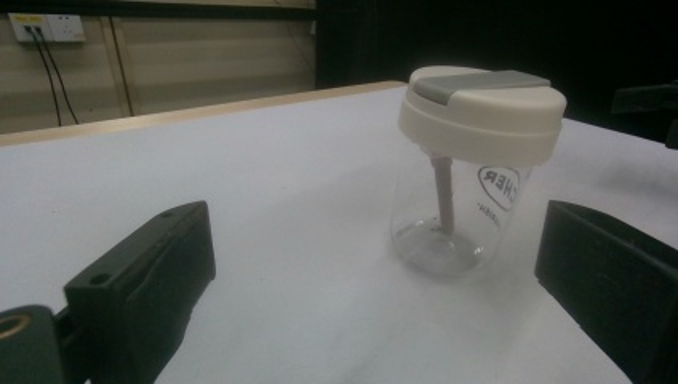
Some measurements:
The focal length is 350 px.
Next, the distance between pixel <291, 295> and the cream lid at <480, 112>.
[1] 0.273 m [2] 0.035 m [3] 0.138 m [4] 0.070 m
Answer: [3]
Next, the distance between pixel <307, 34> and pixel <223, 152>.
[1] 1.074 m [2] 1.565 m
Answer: [2]
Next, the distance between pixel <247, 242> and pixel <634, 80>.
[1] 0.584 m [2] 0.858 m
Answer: [2]
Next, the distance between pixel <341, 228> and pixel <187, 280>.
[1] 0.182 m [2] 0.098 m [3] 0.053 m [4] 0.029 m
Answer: [1]
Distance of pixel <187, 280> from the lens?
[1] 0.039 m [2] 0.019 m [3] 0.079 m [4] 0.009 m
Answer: [3]
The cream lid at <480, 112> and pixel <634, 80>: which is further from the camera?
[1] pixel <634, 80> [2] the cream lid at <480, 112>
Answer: [1]
